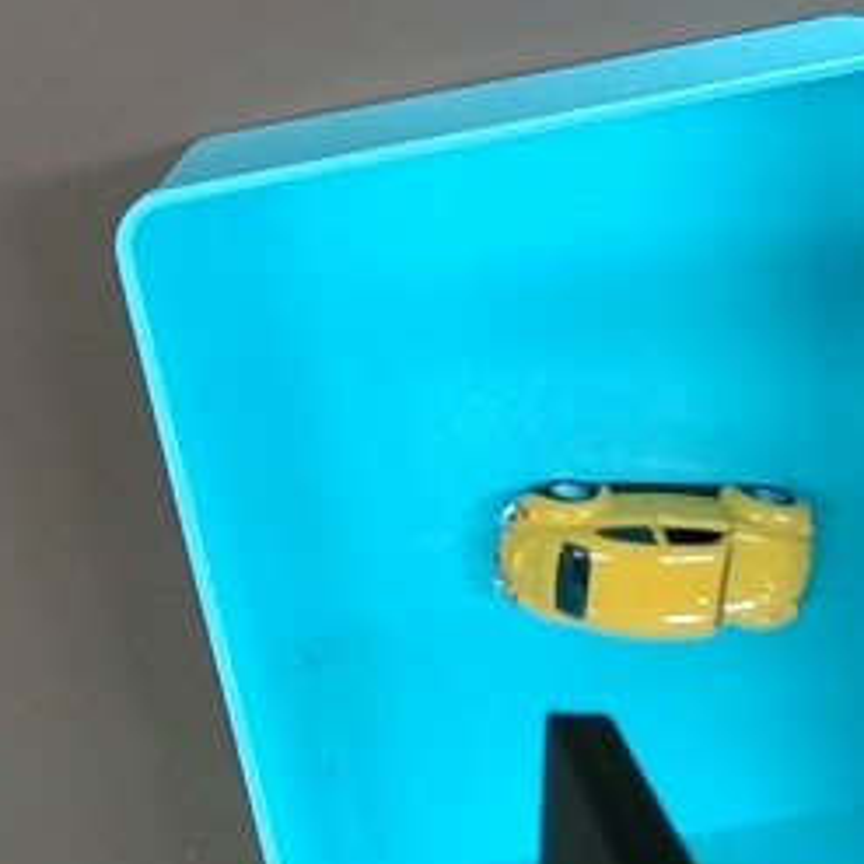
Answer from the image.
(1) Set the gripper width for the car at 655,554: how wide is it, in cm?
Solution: 4.8 centimetres
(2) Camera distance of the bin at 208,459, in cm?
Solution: 39.4 centimetres
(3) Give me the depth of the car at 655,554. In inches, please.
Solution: 17.4 inches
